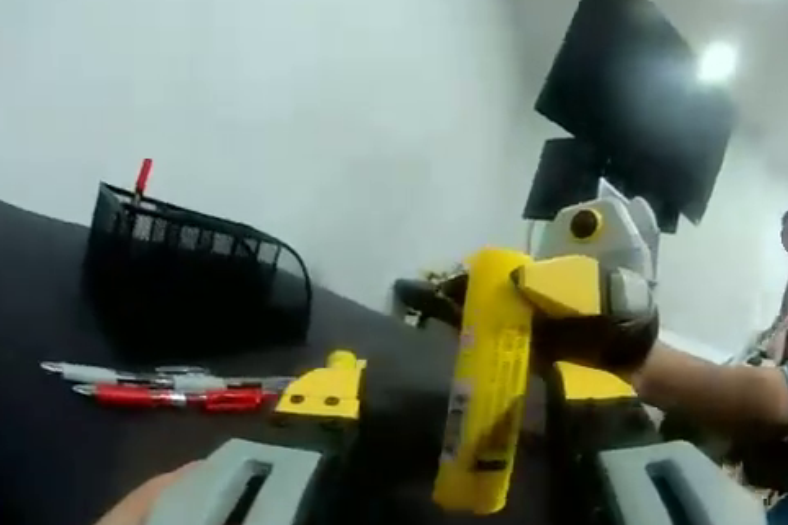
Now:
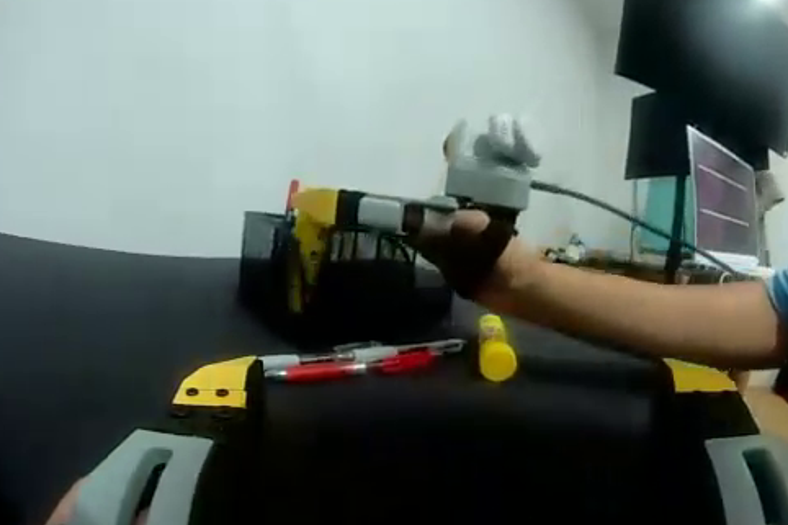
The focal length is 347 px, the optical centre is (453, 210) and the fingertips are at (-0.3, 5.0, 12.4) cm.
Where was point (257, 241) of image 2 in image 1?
[105, 215]
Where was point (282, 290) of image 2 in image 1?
[118, 278]
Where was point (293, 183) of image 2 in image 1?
[146, 163]
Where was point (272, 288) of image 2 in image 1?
[109, 272]
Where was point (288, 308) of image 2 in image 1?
[119, 303]
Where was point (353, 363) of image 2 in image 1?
[171, 393]
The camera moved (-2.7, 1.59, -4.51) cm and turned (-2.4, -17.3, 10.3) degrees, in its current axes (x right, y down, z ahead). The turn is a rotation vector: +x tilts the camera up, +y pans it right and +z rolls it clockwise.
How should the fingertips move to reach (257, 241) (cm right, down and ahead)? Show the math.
Same point in image 1: (105, 215)
Lens distortion: too large to triangulate
Depth ~ 29.6 cm
Right of the camera ~ -19.0 cm
Down from the camera ~ 3.0 cm
From the fingertips = (right, down, depth) - fingertips = (-19.0, 3.0, 29.6) - (-0.3, 5.0, 12.4) = (-18.7, -2.0, 17.2) cm
Would the fingertips close on that exact spot? no
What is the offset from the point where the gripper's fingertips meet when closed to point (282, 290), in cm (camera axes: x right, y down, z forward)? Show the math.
Same point in image 1: (118, 278)
Lens distortion: too large to triangulate
Depth ~ 27.4 cm
Right of the camera ~ -15.2 cm
Down from the camera ~ 7.0 cm
From the fingertips = (right, down, depth) - fingertips = (-15.2, 7.0, 27.4) - (-0.3, 5.0, 12.4) = (-14.9, 2.0, 15.0) cm
Would the fingertips close on that exact spot? no
